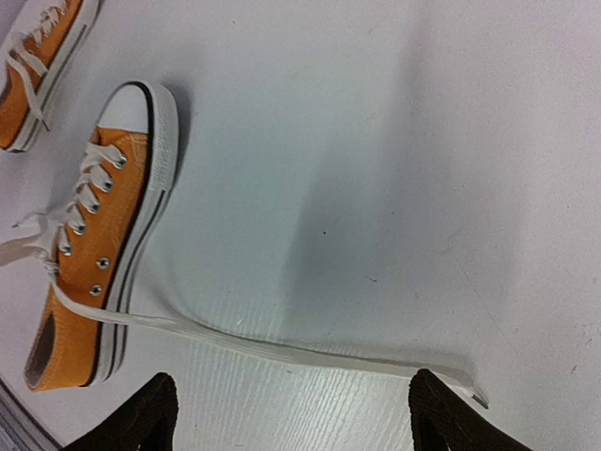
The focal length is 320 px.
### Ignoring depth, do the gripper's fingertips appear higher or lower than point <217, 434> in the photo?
Higher

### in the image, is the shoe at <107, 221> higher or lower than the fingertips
Higher

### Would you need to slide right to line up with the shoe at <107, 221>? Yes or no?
No

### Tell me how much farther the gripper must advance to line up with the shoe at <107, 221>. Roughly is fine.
4 in

